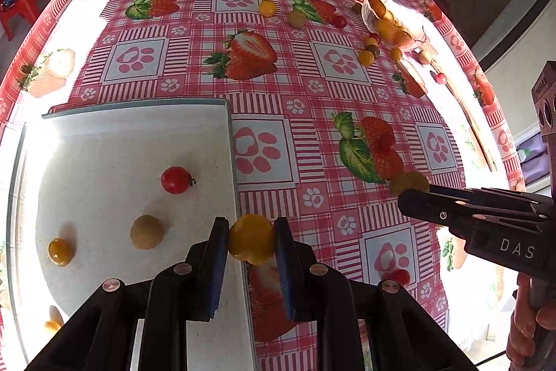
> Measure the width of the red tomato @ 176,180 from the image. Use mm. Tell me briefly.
Approximately 23 mm.
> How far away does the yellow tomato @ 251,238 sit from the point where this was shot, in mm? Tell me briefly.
About 109 mm from the camera.
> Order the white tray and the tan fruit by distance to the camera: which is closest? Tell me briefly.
The tan fruit is closest.
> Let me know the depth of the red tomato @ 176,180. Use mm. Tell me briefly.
I'd estimate 171 mm.
